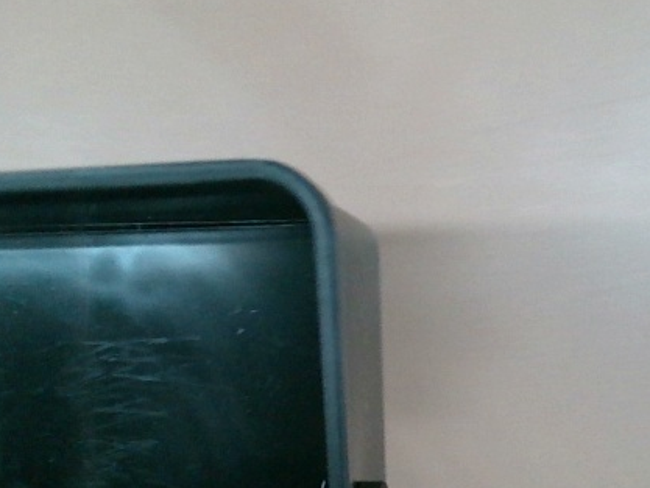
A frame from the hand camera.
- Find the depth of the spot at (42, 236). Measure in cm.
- 25.9 centimeters
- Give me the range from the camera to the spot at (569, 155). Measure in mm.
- 336 millimeters
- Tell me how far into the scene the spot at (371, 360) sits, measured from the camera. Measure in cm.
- 19.8 centimeters
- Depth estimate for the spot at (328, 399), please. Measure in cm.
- 13.2 centimeters
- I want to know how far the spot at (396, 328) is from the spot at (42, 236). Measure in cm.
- 19.6 centimeters
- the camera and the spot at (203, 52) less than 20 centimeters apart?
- no
